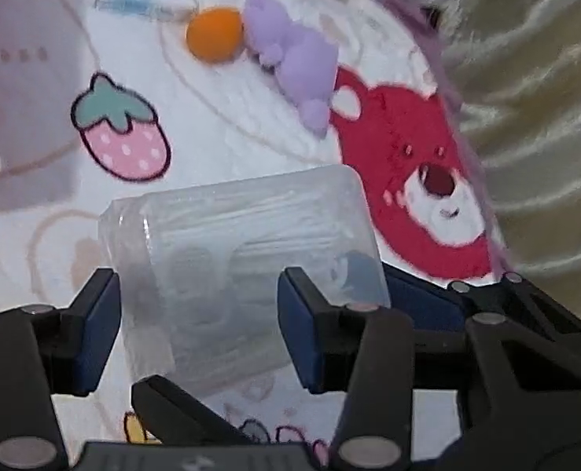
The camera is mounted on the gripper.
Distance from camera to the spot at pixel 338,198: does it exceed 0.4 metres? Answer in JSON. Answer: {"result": false}
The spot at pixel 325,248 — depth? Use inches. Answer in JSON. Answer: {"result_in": 7.4}
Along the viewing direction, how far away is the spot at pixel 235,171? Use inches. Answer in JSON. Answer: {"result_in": 16.3}
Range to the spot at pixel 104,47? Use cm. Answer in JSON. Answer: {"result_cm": 38.1}
